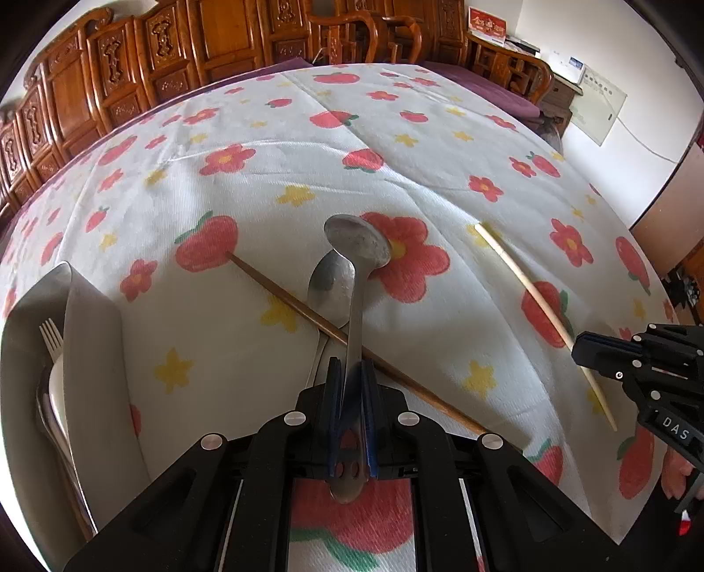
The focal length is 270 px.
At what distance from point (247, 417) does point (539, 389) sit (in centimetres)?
16.1

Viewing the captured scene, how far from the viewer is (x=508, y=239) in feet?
0.58

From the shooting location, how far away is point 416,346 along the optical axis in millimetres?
136

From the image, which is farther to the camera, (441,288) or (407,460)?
(441,288)

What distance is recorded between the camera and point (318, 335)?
0.449 feet

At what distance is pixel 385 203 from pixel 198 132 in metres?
0.26

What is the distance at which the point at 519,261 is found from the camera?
0.550 feet

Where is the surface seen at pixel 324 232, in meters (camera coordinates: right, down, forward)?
(-0.018, -0.043, 0.169)

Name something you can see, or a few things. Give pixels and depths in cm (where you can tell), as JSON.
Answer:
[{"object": "fork", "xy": [50, 336]}, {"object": "metal spoon", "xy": [357, 246], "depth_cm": 15.1}, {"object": "dark brown chopstick", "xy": [285, 292], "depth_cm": 14.6}, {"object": "grey metal utensil tray", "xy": [85, 334]}]

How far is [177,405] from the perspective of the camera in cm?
11.3

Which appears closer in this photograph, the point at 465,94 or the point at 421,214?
the point at 421,214

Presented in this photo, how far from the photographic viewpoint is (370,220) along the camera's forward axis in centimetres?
17.6

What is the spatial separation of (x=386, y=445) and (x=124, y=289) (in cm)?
19.4

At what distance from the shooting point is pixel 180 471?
5.0 cm

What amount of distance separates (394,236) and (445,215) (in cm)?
4.8

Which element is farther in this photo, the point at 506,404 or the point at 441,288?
the point at 441,288

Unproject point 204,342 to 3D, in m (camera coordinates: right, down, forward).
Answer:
(-0.080, 0.023, 0.131)

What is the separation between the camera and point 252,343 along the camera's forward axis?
133 millimetres
